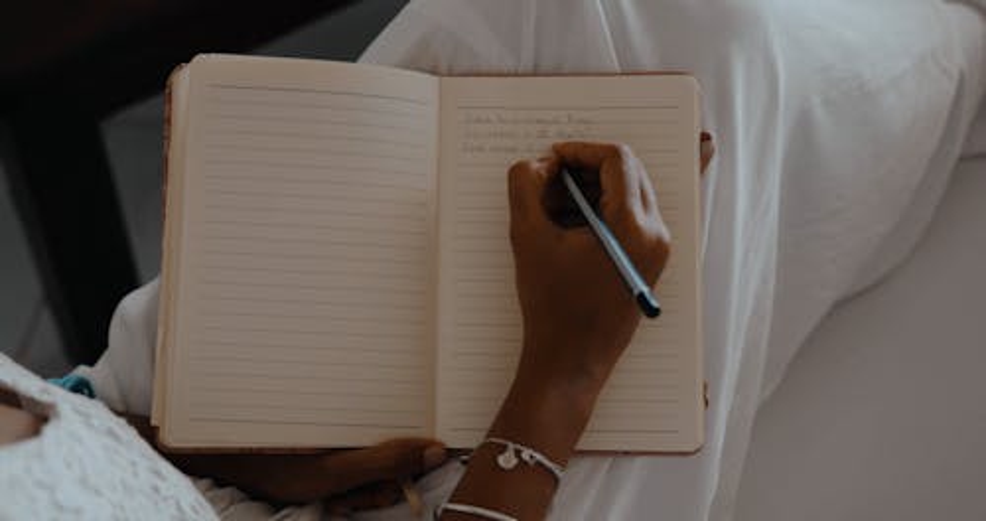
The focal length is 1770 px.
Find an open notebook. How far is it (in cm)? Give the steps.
Position in the image: (391, 253)
Edge pixels: (166, 261), (695, 245)
Size in the image = sqrt((695 - 166)**2 + (261 - 245)**2) = 529 px
Actual size ~ 29.7 cm
Distance = focal length * actual size / size in the image = 1770 * 29.7 / 529 = 99.4 cm
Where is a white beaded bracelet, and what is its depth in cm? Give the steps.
Position in the image: (525, 456)
Edge pixels: (484, 443), (563, 470)
Size in the image = sqrt((563 - 484)**2 + (470 - 443)**2) = 83 px
Actual size ~ 4.5 cm
Distance = focal length * actual size / size in the image = 1770 * 4.5 / 83 = 96.0 cm
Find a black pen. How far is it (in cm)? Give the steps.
Position in the image: (614, 251)
Edge pixels: (563, 166), (655, 316)
Size in the image = sqrt((655 - 563)**2 + (316 - 166)**2) = 176 px
Actual size ~ 9.0 cm
Distance = focal length * actual size / size in the image = 1770 * 9.0 / 176 = 90.5 cm
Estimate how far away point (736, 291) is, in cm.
104.5
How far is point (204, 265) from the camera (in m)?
0.99
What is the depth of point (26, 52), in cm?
141.5
